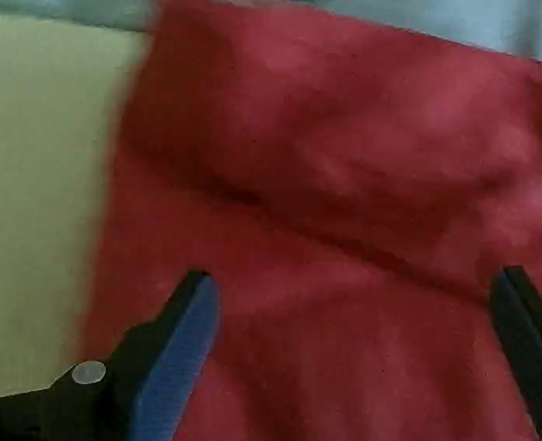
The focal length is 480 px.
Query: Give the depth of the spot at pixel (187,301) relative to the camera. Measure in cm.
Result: The depth is 10.3 cm.
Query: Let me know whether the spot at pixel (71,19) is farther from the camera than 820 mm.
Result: no
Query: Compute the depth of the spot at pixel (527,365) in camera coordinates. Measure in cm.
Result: 8.2 cm, roughly.
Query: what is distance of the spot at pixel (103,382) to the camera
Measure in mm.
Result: About 77 mm from the camera.
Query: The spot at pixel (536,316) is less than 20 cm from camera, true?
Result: yes
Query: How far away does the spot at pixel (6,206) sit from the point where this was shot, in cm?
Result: Approximately 27.1 cm.
